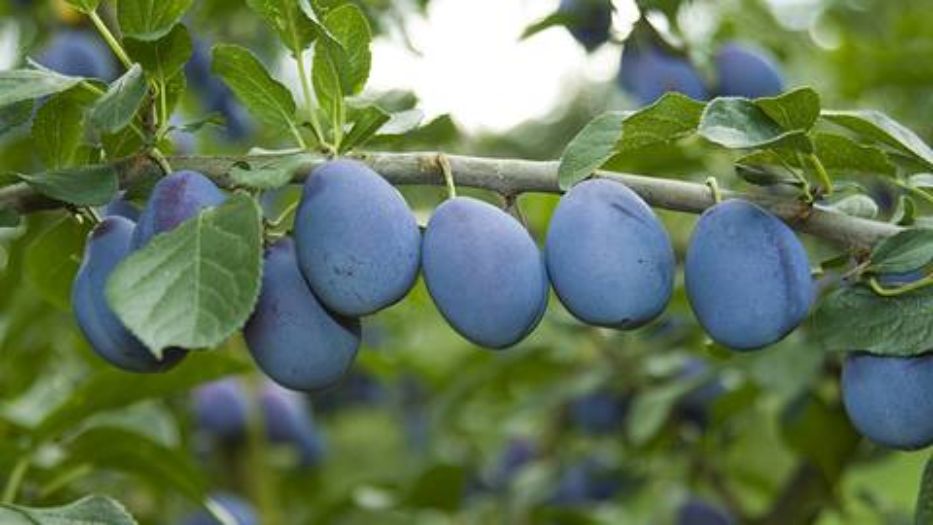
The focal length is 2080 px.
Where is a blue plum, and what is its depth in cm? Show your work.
Pixel: (356, 238)
Endpoints: (333, 162), (376, 310)
Span in pixels = √((376 − 333)² + (310 − 162)²) = 154 px
Actual span ≈ 4.4 cm
Depth = focal length × actual span / span in pixels = 2080 × 4.4 / 154 = 59.4 cm
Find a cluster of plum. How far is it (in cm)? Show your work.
Pixel: (463, 271)
Endpoints: (78, 277), (807, 265)
Span in pixels = √((807 − 78)² + (277 − 265)²) = 729 px
Actual span ≈ 21.5 cm
Depth = focal length × actual span / span in pixels = 2080 × 21.5 / 729 = 61.3 cm
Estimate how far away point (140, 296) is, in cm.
57.8
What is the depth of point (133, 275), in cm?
58.1
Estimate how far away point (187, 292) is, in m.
0.579
